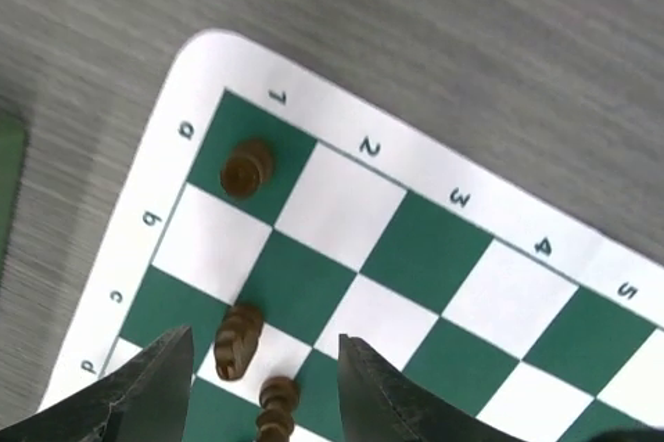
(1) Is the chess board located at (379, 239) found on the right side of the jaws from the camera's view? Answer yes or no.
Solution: yes
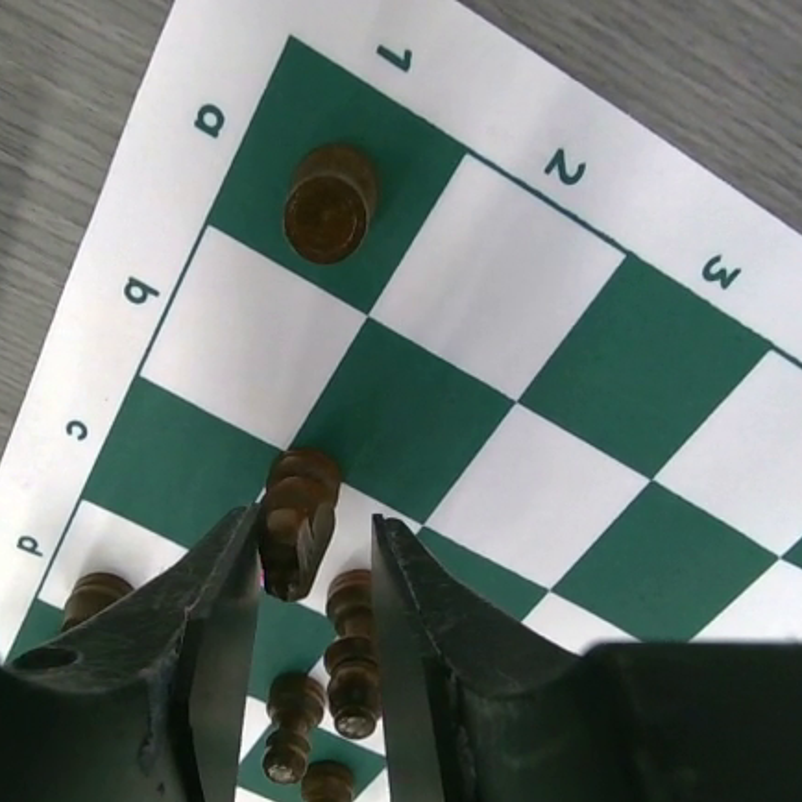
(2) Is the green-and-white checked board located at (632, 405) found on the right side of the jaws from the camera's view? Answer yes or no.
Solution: yes
